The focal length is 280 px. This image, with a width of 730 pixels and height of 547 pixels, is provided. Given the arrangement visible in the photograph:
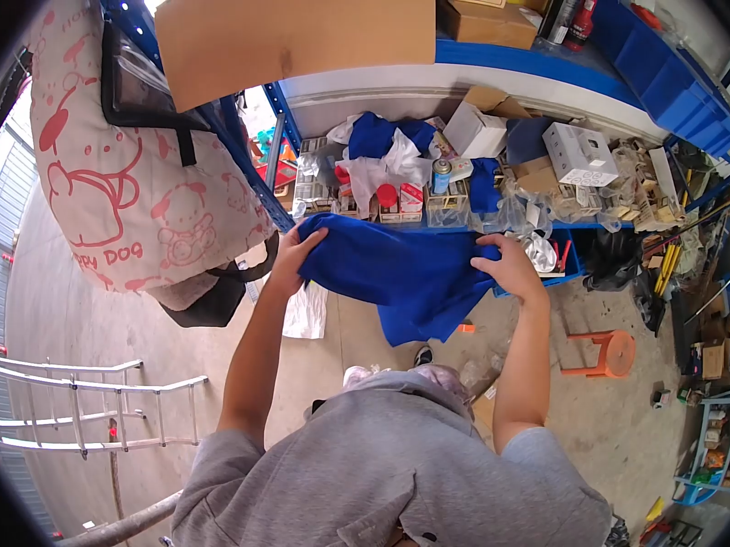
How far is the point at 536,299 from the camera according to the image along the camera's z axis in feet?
1.25

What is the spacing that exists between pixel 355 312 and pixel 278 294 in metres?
1.29

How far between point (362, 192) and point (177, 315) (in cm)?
68.2

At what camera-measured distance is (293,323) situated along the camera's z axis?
168.6 cm

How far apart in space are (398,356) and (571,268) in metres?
1.13

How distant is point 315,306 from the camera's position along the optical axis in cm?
171.6

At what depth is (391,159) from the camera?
89.9 cm

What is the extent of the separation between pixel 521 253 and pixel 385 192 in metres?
0.59

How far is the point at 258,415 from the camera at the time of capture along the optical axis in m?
0.41

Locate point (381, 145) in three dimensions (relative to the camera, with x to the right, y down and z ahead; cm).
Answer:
(5.1, -42.9, 88.0)

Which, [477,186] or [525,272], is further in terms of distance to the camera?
[477,186]

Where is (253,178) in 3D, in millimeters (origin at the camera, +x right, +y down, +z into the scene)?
(-284, -237, 641)

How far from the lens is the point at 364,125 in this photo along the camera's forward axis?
867 mm

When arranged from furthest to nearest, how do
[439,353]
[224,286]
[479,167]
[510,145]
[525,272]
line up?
[439,353] → [479,167] → [510,145] → [224,286] → [525,272]

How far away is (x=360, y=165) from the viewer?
0.89 meters

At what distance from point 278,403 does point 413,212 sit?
1.41 m

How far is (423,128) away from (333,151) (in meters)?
0.34

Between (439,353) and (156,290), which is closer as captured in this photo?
(156,290)

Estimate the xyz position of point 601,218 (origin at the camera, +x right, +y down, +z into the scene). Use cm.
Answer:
(106.6, -24.8, 92.4)

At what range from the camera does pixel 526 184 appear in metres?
0.93

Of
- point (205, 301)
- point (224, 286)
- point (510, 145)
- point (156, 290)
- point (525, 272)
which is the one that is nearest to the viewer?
point (525, 272)

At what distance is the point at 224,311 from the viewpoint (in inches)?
25.00

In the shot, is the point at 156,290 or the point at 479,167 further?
the point at 479,167
